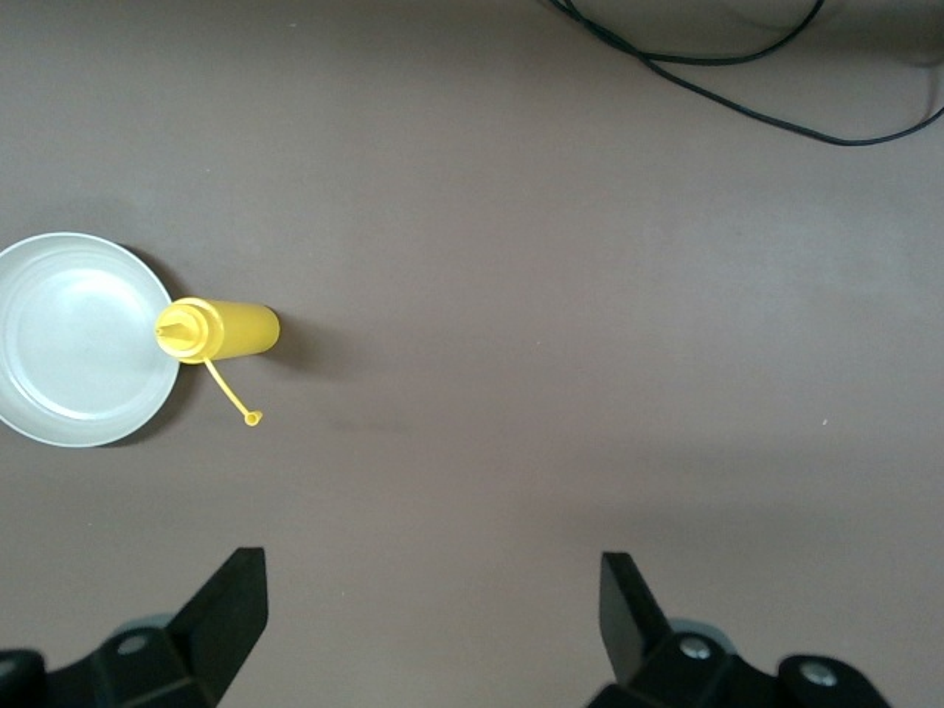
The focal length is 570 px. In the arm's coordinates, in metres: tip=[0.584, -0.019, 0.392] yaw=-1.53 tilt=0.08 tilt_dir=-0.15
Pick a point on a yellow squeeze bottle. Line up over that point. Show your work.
Yellow squeeze bottle: at (198, 331)
Spot straight below the gripper: (455, 401)
Error right in the picture: about -0.178 m
Error up in the picture: about 0.070 m
Picture right, in the arm's axes = (cos(yaw), sin(yaw)) = (cos(-1.53), sin(-1.53)) = (0.041, -0.999)
Picture up, in the arm's axes = (-sin(yaw), cos(yaw)) = (0.999, 0.041)
Move = error right * picture right + error up * picture up = -0.178 * (0.041, -0.999) + 0.070 * (0.999, 0.041) = (0.063, 0.181) m
Target = tip + move = (0.584, -0.019) + (0.063, 0.181) = (0.647, 0.162) m
Distance to move = sqrt(0.063^2 + 0.181^2) = 0.192 m
Lined up before the move (within 0.02 m)? 0.192 >= 0.02, so no
